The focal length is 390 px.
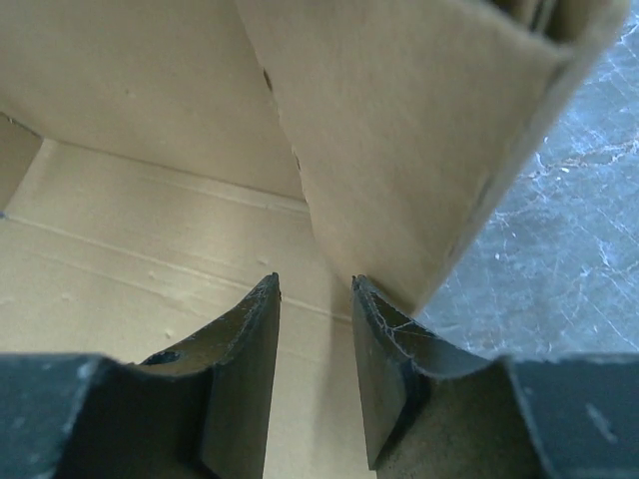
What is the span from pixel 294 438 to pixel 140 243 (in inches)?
5.56

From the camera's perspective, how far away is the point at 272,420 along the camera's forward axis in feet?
0.610

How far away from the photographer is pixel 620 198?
207 mm

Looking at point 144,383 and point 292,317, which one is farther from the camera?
point 292,317

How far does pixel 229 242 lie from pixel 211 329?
13.7 cm

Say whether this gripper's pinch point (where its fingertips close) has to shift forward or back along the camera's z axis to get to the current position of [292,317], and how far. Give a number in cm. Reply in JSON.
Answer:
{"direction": "forward", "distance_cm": 5.4}

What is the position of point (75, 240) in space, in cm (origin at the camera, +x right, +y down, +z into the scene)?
(-15.1, 0.0, 23.9)

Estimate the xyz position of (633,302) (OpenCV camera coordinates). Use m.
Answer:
(0.152, 0.030, 0.186)

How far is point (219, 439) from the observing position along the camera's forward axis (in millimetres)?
65

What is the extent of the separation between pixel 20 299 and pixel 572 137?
13.28 inches

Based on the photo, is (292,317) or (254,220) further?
(254,220)

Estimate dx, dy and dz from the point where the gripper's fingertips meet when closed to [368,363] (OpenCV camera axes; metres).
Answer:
(0.015, 0.015, -0.049)

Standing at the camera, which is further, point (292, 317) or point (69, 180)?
point (69, 180)

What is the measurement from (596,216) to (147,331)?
248 millimetres

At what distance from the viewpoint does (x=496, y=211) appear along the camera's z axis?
0.212 metres

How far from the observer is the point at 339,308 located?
20.3 cm

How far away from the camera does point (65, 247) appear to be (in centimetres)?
23.8

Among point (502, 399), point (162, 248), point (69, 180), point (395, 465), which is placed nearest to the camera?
point (502, 399)

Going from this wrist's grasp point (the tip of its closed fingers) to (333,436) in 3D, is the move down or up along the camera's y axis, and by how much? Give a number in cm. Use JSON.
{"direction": "down", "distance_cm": 7.4}

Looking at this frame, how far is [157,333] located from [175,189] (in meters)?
0.090

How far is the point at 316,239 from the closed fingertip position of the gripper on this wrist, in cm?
6.1

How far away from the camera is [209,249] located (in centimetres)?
22.5

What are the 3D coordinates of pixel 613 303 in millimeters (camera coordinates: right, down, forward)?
(143, 31, 187)

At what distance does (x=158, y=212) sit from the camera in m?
0.240

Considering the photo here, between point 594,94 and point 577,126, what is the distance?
0.088 feet

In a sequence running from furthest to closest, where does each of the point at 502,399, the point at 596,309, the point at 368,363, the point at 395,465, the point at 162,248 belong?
1. the point at 162,248
2. the point at 596,309
3. the point at 368,363
4. the point at 395,465
5. the point at 502,399

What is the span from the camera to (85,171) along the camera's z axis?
259 millimetres
